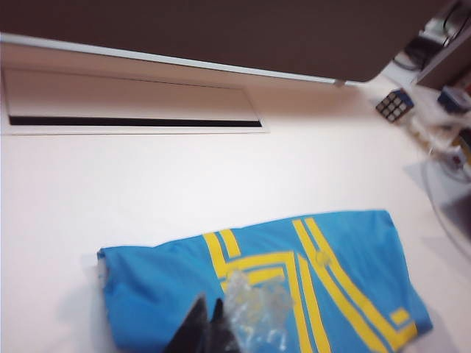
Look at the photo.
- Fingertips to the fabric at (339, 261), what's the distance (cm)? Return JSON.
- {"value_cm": 41.3}
